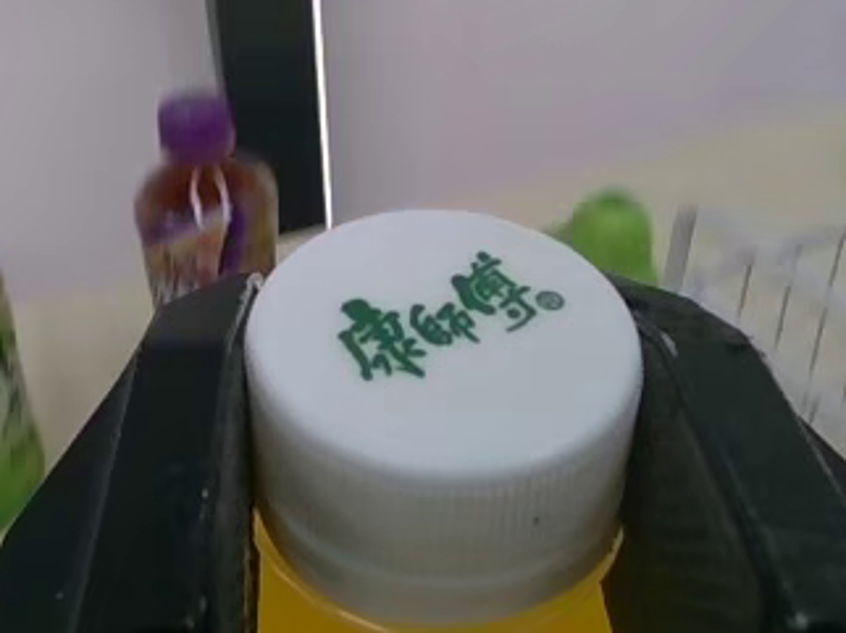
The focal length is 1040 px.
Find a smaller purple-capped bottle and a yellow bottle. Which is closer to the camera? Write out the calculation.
Smaller purple-capped bottle: pixel (206, 214), depth ≈ 43.3 cm
Yellow bottle: pixel (445, 366), depth ≈ 7.8 cm
Compare the depths: 7.8 < 43.3
Answer: yellow bottle
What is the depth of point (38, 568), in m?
0.063
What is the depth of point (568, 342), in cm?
7.9
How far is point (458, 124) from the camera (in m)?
0.795
